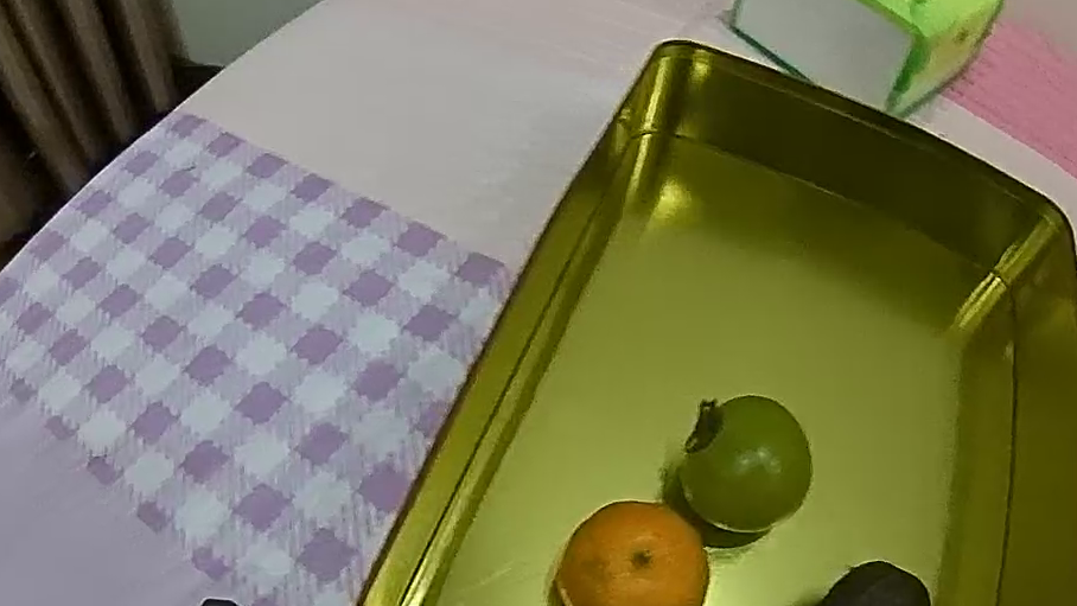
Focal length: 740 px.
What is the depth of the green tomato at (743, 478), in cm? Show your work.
Actual span ≈ 3.7 cm
Endpoints: (728, 530), (768, 398)
Span in the image = √((768 - 728)² + (530 - 398)²) = 138 px
Depth = focal length × actual span / span in the image = 740 × 3.7 / 138 = 19.8 cm
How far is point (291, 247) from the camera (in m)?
0.249
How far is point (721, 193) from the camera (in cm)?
26.9
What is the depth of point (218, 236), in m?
0.251
